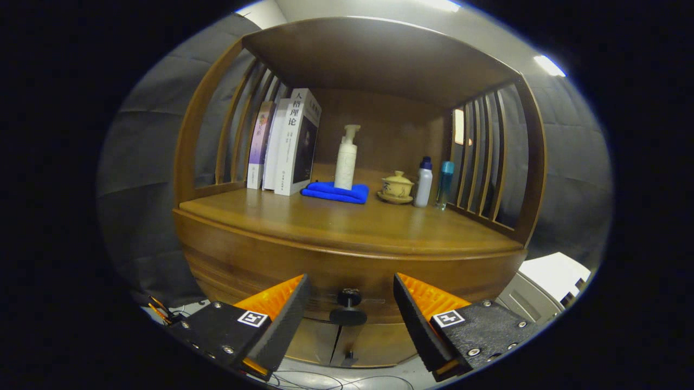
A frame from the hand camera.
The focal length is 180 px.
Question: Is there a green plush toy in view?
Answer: no

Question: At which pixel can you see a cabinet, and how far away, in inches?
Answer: 347,260, 6.4in

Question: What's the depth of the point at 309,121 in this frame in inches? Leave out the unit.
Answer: 14.4

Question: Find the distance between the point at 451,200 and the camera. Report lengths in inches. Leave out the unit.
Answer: 17.8

